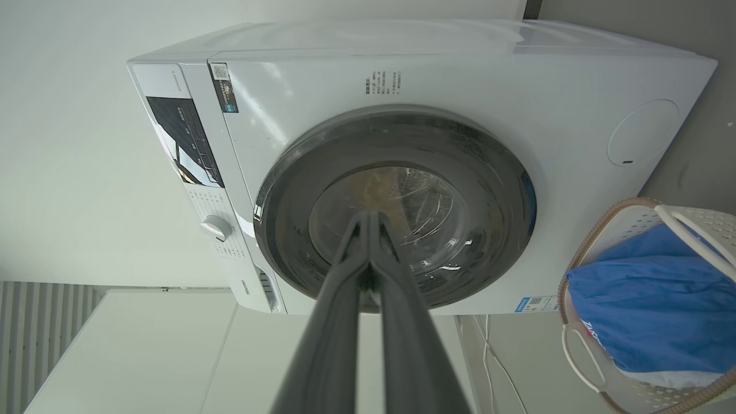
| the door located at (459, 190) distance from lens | 0.472 m. |
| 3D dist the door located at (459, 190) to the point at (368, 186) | 0.160 m. |
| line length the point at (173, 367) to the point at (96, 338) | 0.432 m. |
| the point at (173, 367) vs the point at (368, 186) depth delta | 0.530 m. |
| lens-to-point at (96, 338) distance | 1.162 m. |
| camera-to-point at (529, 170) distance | 0.465 m. |
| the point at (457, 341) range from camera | 1.376 m. |
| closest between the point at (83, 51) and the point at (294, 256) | The point at (294, 256). |
